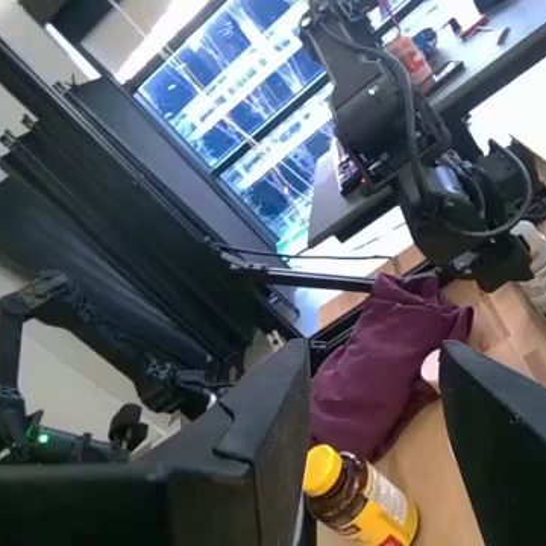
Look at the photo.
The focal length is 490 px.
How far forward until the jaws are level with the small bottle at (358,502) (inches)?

10.4

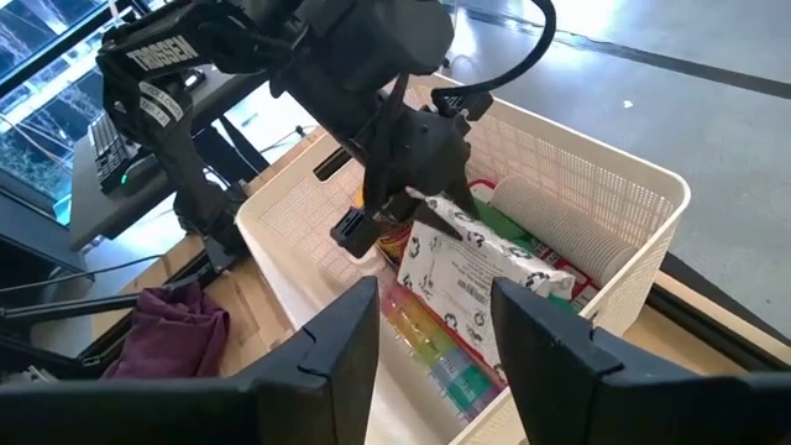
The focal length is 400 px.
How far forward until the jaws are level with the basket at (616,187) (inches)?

9.8

